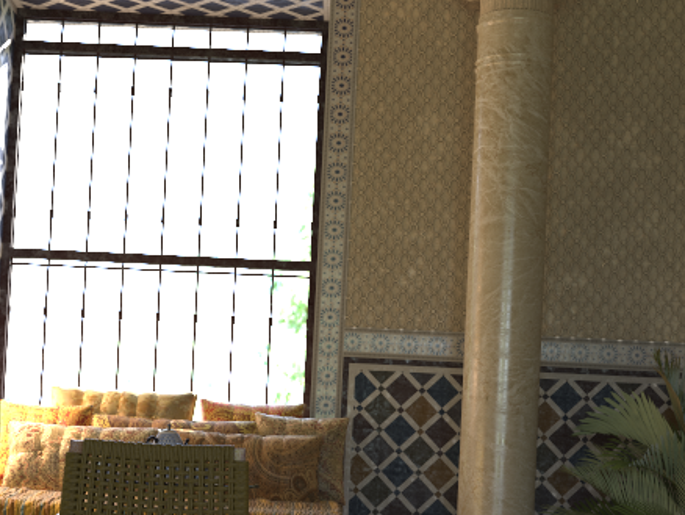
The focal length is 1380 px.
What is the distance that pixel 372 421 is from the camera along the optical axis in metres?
11.1

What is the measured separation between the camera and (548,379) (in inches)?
438

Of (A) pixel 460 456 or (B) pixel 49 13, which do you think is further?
(B) pixel 49 13

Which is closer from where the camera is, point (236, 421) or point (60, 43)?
point (236, 421)

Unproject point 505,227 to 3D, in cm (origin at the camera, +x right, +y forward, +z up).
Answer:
(121, 1034, 21)

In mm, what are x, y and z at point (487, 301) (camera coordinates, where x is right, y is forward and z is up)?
(1071, 10306, -330)

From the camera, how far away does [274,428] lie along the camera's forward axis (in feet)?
34.8

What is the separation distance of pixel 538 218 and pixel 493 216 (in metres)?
0.35

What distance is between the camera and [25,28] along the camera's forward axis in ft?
41.1

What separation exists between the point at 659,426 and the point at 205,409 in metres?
3.52

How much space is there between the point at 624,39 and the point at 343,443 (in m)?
4.01

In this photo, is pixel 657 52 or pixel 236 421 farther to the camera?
pixel 657 52

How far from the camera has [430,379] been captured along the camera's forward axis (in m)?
11.1

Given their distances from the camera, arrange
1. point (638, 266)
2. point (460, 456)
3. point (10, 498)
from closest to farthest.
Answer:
point (10, 498), point (460, 456), point (638, 266)

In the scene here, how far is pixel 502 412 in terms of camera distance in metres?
10.1

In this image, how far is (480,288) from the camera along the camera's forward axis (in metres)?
10.4

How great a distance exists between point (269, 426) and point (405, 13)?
356 centimetres

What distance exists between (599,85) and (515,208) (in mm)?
1701

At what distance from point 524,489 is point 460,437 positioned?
2.06 feet

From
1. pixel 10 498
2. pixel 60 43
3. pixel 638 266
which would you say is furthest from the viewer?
pixel 60 43

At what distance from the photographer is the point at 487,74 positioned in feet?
34.8

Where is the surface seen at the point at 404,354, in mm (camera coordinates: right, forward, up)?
(496, 11133, -784)

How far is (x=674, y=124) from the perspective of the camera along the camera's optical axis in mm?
11398
